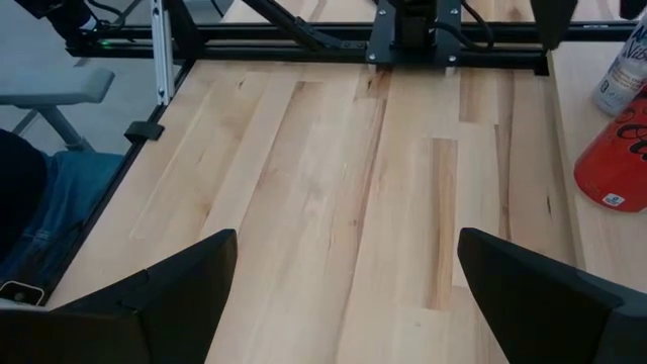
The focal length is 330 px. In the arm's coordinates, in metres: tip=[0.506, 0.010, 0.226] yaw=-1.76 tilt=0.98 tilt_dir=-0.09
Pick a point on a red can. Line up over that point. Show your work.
Red can: pixel (612, 162)
Spot straight below the gripper: (369, 347)
Gap right in the picture ≈ 0.201 m
Gap up in the picture ≈ 0.112 m
Picture right, in the arm's axes = (cos(yaw), sin(yaw)) = (cos(-1.76), sin(-1.76)) = (-0.188, -0.982)
Picture up, in the arm's axes = (-sin(yaw), cos(yaw)) = (0.982, -0.188)
Move = gap right * picture right + gap up * picture up = 0.201 * (-0.188, -0.982) + 0.112 * (0.982, -0.188) = (0.072, -0.218) m
Target = tip + move = (0.506, 0.010) + (0.072, -0.218) = (0.578, -0.208) m
Length of the move = sqrt(0.072^2 + (-0.218)^2) = 0.230 m
Already lined up (within 0.02 m)? 0.230 >= 0.02, so no
